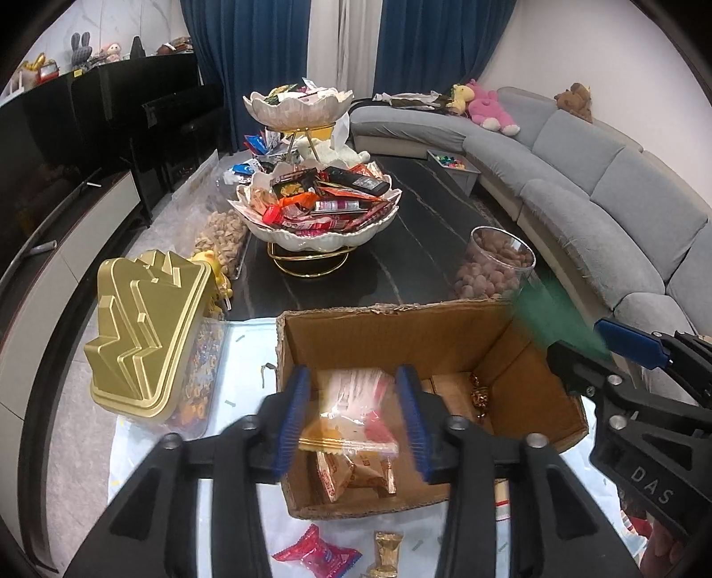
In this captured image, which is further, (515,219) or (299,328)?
(515,219)

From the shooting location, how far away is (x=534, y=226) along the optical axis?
1004 millimetres

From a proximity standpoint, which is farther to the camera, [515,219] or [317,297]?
[515,219]

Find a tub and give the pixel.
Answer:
(147, 334)

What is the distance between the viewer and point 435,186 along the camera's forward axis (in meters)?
0.732

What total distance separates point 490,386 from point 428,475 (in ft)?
0.904

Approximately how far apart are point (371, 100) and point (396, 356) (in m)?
2.158

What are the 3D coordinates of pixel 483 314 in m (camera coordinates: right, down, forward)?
(0.123, 0.011, 0.236)

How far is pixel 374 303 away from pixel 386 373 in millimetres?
147

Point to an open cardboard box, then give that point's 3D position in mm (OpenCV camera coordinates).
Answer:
(400,324), at (41, 19, 229)

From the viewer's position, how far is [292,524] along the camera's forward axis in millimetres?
209

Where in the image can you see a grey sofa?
(600, 187)

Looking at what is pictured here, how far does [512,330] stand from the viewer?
0.252 meters

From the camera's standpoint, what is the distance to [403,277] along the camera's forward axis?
46.3 centimetres

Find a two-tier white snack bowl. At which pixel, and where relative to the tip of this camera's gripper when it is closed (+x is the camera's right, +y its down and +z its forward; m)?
(321, 231), offset (-0.045, -0.135, 0.250)

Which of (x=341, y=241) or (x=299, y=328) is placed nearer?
(x=299, y=328)

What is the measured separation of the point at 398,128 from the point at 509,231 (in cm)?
92.2

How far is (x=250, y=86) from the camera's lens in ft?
5.396

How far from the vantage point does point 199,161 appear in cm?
149.6

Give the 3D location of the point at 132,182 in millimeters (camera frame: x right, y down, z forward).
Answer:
(-1196, -653, 1015)

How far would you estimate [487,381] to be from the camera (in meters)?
0.297
